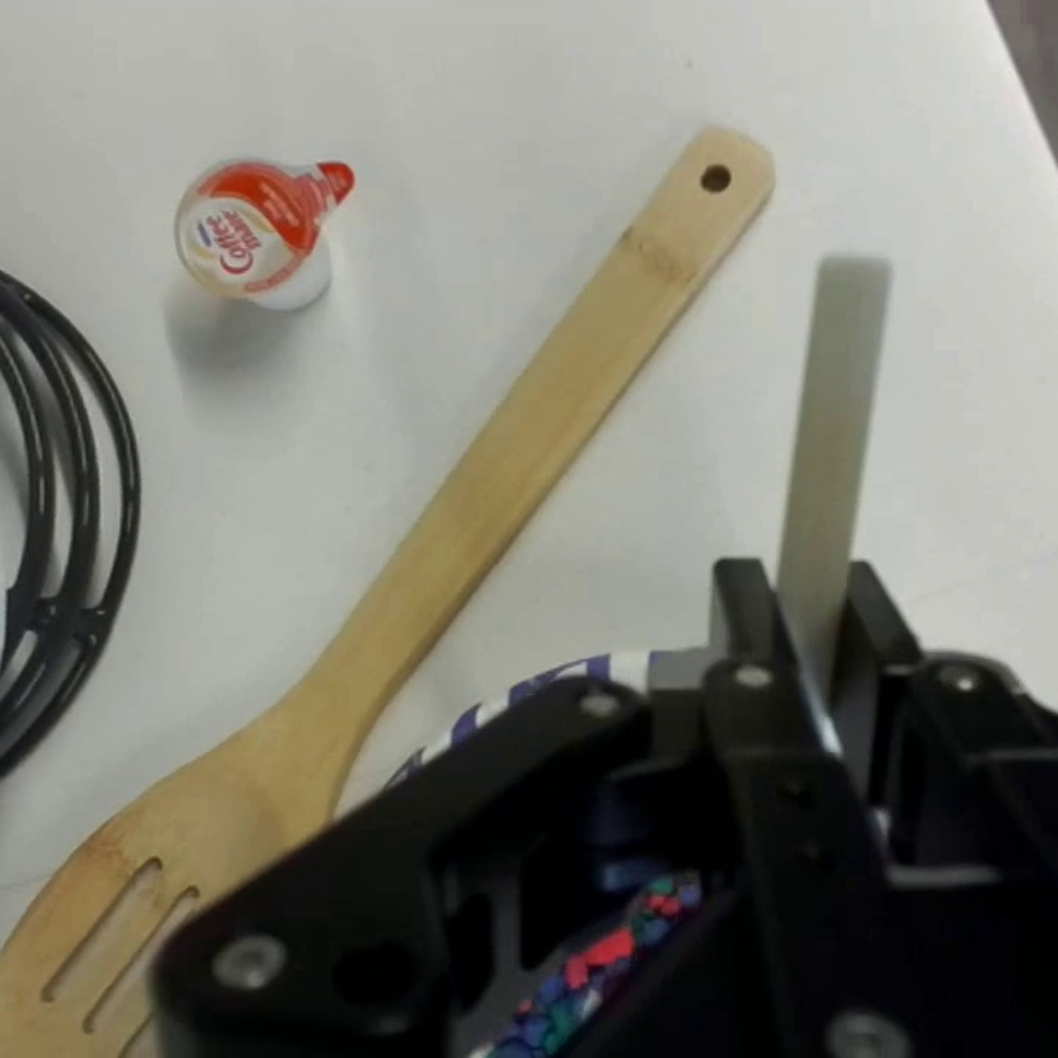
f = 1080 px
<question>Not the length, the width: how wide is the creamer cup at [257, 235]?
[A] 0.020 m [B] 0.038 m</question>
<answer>B</answer>
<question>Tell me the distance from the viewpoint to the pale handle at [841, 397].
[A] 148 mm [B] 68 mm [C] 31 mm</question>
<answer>A</answer>
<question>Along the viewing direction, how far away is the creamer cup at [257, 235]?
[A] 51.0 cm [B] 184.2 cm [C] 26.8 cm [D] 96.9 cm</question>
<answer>C</answer>
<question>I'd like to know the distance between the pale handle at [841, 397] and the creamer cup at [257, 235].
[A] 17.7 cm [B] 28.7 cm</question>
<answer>A</answer>
